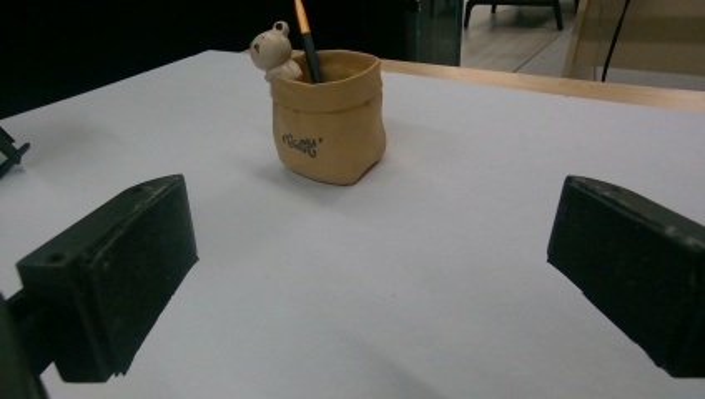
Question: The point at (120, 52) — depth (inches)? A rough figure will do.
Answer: 41 in, roughly.

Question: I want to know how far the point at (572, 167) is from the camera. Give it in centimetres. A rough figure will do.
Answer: I'd estimate 25 cm.

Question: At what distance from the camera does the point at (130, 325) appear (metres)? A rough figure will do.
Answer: Around 0.06 m.

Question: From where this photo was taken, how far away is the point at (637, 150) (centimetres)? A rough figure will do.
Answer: About 25 cm from the camera.

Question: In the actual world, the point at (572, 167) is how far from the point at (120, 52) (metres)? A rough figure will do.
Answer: Close to 1.20 m.

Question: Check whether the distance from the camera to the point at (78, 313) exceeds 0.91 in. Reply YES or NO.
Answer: YES.

